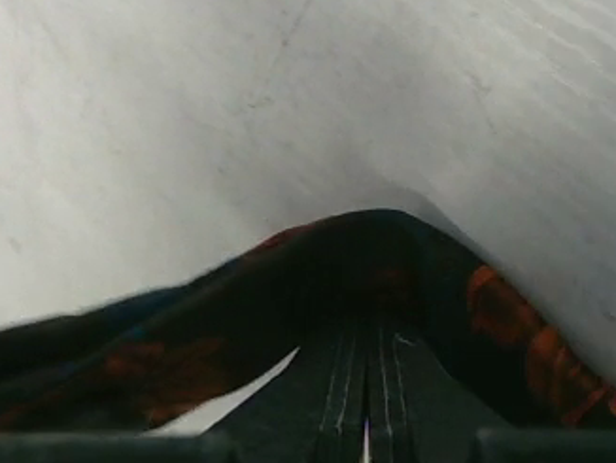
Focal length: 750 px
- The point at (463,87) — depth in mm? Leave out the unit.
= 117
- The point at (588,448) or the point at (399,269), farther from camera?
= point at (399,269)
- Could you estimate how far the point at (569,129) is from the camera in mm? Leave out the unit.
= 106
- Can you tell how far the point at (407,154) is from the camera in mm? Leave out the unit.
= 132
- Find the distance between the point at (50,195) and the camera. Use mm. Leave out the unit.
= 267
